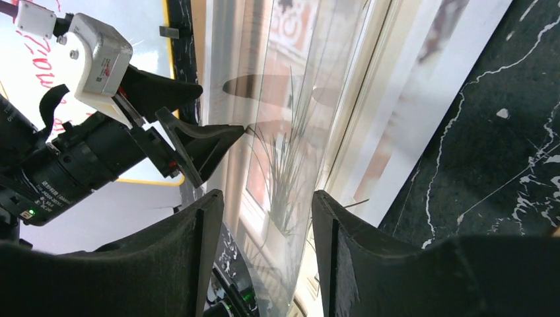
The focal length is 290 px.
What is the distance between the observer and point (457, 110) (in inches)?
5.78

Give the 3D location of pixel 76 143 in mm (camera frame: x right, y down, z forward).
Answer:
(-172, -15, 238)

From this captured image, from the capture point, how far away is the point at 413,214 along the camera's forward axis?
0.182 m

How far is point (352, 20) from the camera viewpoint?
7.16 inches

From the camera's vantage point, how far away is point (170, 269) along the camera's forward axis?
0.075 metres

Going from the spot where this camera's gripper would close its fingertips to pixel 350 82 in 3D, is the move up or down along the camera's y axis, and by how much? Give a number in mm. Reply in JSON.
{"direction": "up", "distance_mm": 71}

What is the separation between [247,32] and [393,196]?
20.8 centimetres

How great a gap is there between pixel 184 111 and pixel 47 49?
21.5cm

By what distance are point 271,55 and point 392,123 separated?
13.6 centimetres

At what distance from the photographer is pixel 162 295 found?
0.231 feet

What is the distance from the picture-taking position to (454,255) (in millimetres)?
35

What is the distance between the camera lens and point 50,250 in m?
0.607

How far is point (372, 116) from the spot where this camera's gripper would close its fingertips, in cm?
9.1

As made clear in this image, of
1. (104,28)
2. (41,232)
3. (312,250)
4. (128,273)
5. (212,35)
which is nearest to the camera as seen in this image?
(128,273)

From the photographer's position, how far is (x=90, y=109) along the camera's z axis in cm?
47.2

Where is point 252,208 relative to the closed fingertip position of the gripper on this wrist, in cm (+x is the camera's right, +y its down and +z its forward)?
(-2.8, 4.2, 21.7)

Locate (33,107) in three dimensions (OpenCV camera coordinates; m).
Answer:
(-0.411, -0.090, 0.471)

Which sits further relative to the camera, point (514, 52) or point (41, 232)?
point (41, 232)

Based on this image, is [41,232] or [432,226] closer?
[432,226]

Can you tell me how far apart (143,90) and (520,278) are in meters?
0.322

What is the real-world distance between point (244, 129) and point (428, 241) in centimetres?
22.3

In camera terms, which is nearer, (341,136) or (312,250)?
(341,136)

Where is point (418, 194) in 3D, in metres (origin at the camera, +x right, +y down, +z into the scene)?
(0.085, 0.020, 0.176)

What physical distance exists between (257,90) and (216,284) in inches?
17.48

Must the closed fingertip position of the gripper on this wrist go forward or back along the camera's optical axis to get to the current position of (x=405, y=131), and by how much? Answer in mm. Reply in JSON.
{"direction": "forward", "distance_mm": 21}

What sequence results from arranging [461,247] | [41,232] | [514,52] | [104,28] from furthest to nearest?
[41,232], [104,28], [514,52], [461,247]

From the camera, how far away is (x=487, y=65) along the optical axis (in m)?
0.132
